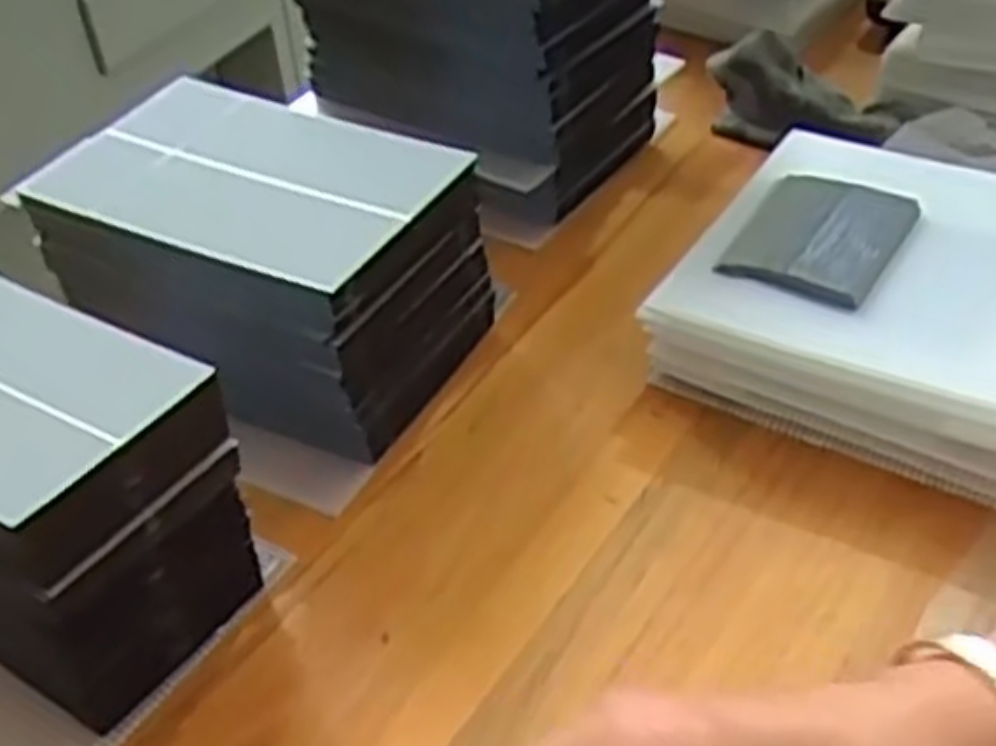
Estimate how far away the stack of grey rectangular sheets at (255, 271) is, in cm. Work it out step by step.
Endpoints: (19, 196), (494, 321)
Physical span ≈ 21.2 cm
Span in the image = √((494 - 19)² + (321 - 196)²) = 491 px
Focal length ≈ 1180 px
Depth = focal length × physical span / span in the image = 1180 × 21.2 / 491 = 50.9 cm
